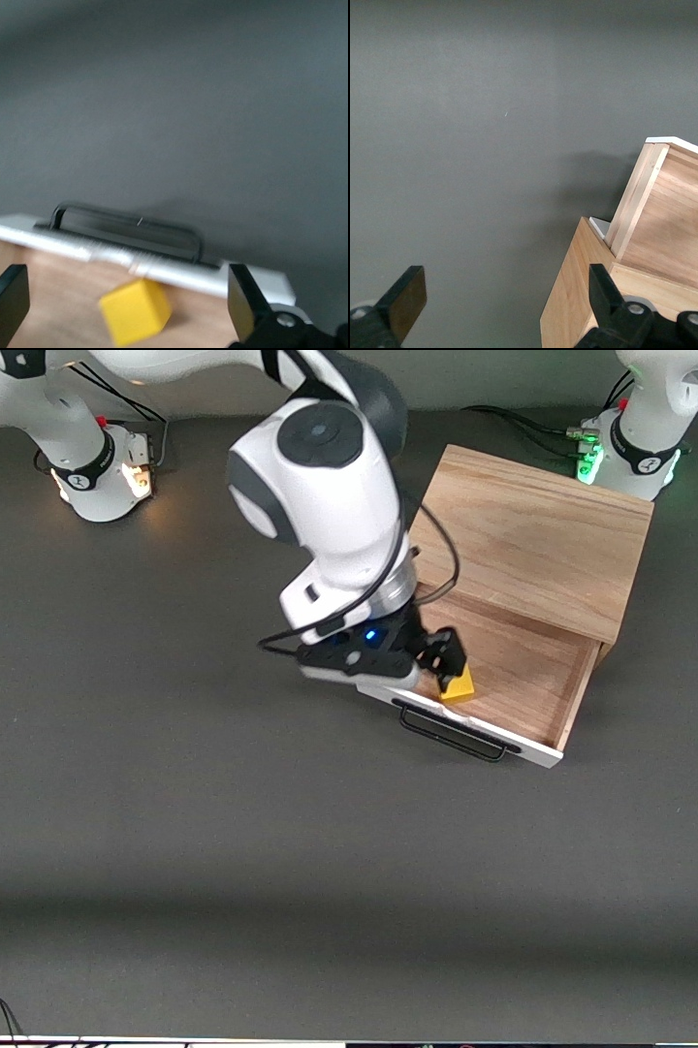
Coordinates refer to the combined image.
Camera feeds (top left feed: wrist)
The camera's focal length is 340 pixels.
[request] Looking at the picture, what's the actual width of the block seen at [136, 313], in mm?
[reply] 69 millimetres
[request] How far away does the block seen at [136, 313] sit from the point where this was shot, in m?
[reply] 0.334 metres
